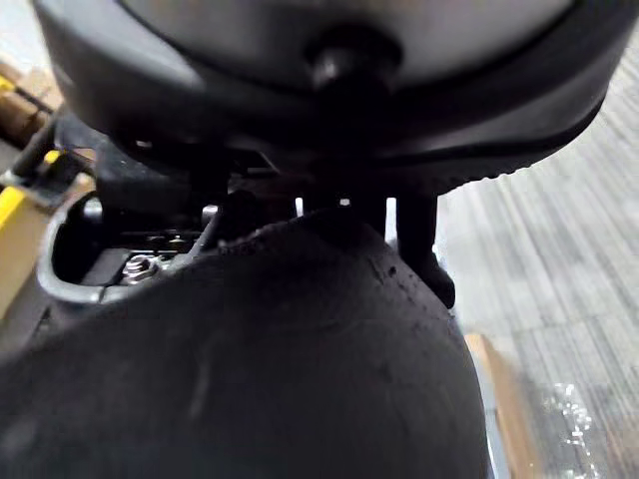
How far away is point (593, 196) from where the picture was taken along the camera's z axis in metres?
0.576

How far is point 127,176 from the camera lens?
6.8 centimetres

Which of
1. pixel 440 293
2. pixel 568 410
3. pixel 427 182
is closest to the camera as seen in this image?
pixel 427 182

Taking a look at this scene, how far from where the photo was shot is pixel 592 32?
0.044m

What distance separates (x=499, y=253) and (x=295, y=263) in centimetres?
68.0

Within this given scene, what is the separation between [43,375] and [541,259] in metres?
0.710

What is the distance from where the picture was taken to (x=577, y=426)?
18.35 inches

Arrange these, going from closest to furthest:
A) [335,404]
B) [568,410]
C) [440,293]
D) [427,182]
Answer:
[335,404]
[427,182]
[440,293]
[568,410]

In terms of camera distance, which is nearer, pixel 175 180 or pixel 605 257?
pixel 175 180

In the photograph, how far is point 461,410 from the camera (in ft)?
0.223

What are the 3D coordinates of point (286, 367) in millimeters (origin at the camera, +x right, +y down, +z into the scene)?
(-6, 18, 45)

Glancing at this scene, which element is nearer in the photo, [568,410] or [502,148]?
[502,148]

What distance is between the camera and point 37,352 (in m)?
0.033

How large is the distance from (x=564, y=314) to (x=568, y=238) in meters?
0.149

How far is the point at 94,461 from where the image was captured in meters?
0.028

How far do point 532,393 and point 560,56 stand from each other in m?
0.631

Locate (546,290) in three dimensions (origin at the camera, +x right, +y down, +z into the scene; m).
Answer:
(0.411, 0.087, 0.558)

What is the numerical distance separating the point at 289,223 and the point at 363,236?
23 mm

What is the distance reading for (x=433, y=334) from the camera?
0.245 feet

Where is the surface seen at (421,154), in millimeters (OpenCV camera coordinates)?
(20, -19, 62)

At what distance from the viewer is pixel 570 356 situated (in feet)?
1.653

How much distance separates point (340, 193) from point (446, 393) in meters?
0.052

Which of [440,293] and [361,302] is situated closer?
[361,302]
